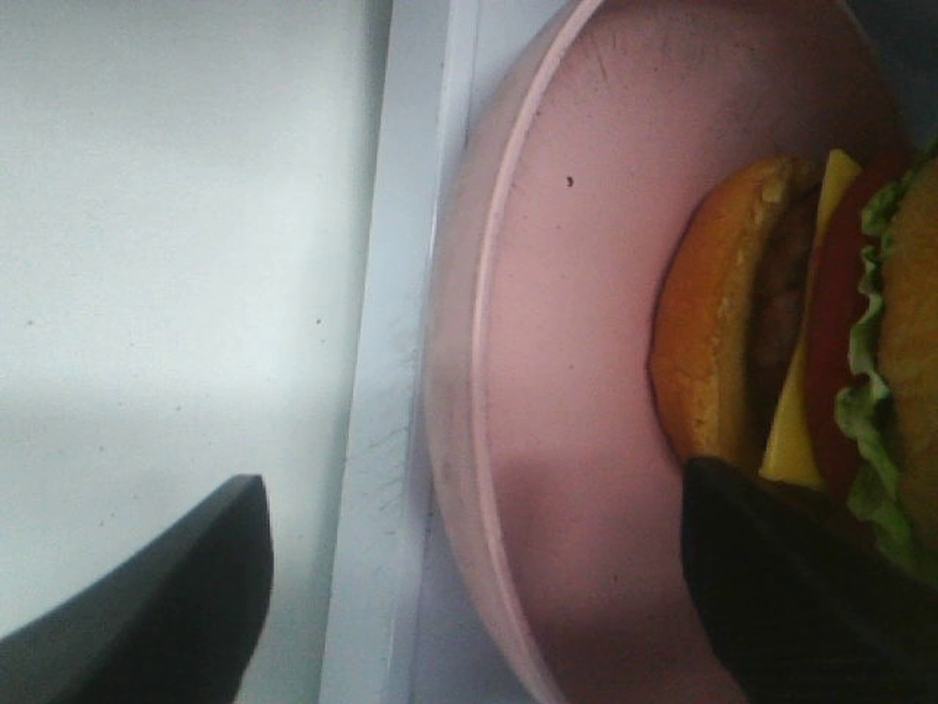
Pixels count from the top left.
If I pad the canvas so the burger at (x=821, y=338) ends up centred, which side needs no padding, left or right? left
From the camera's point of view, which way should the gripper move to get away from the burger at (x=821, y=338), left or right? left
